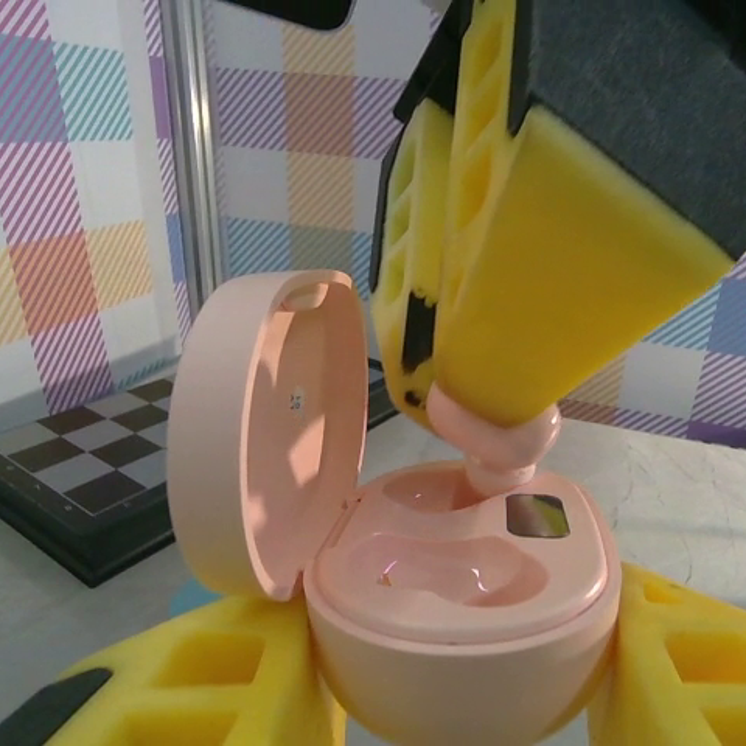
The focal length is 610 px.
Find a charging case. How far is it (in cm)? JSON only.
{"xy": [463, 606], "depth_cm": 6.3}
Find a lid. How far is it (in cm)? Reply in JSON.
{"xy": [271, 392], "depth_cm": 8.4}
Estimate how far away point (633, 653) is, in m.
0.06
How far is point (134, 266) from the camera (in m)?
0.71
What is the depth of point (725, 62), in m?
0.08
